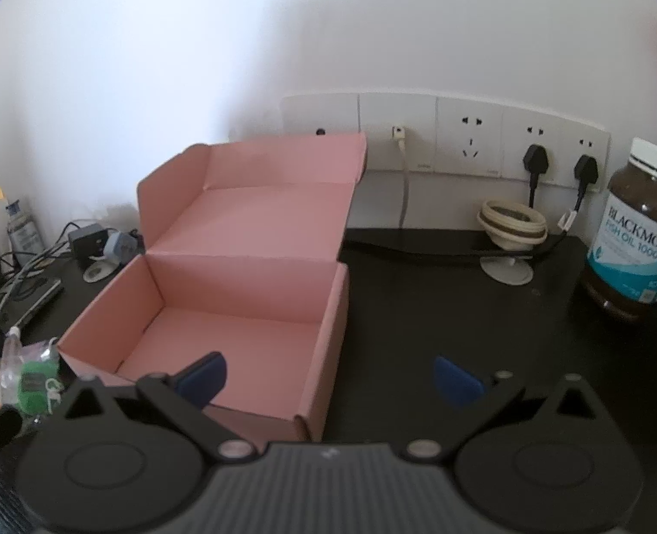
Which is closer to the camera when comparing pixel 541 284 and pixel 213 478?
pixel 213 478

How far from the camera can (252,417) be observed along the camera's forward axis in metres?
0.112

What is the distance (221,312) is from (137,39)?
14.65 inches

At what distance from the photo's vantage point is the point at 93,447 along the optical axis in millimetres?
43

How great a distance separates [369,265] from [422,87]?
8.09 inches

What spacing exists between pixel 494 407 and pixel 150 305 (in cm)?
26.3

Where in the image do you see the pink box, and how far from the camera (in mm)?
(222,314), 251 mm

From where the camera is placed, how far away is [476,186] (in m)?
0.345

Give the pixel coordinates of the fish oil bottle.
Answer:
[631, 240]

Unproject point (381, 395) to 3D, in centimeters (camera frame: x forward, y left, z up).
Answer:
(18.7, -3.3, -8.0)

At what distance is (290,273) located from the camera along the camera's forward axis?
0.214 metres

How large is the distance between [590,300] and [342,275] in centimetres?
26.0

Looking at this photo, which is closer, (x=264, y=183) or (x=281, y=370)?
(x=281, y=370)

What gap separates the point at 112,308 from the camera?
201mm

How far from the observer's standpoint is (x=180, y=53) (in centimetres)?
29.3

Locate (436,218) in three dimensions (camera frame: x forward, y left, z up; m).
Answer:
(0.374, -0.133, 0.061)

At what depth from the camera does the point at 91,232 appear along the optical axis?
1.162 ft

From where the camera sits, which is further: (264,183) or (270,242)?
(264,183)

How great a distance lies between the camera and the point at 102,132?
349mm
